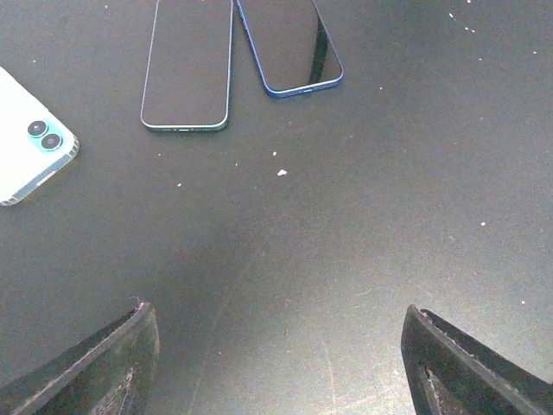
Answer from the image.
Seen from the camera, of the surface at (451,333) and the surface at (282,192) the further one is the surface at (282,192).
The surface at (51,315) sits 22.6 cm from the camera.
From the viewpoint of this photo, the surface at (245,264) is 24.2 cm away.
From the viewpoint of this photo, the surface at (395,323) is 23.1 cm away.
Relative to the camera, the surface at (374,41) sits at a depth of 31.8 cm.
